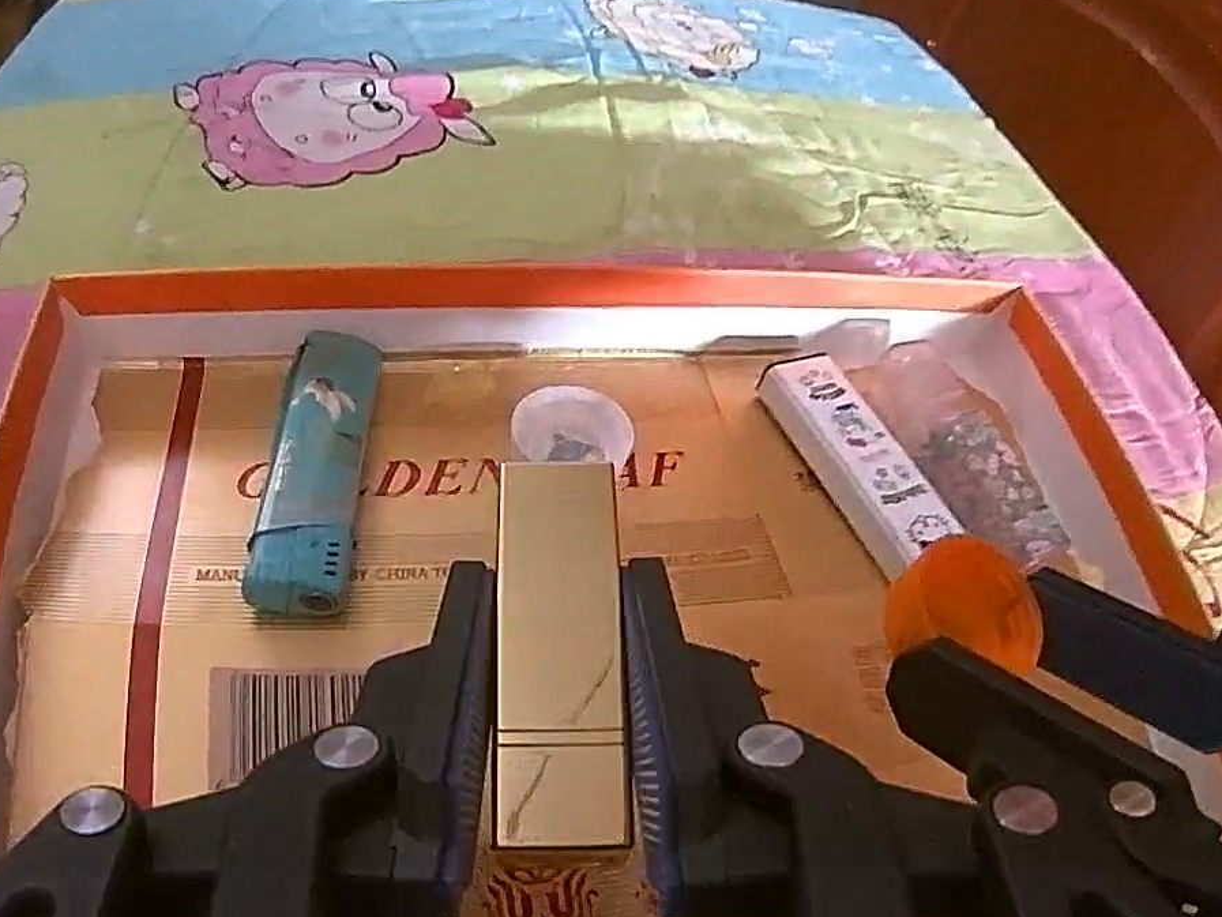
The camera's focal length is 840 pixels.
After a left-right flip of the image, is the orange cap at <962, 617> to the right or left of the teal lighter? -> left
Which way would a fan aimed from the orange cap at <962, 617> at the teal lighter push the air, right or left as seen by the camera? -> left
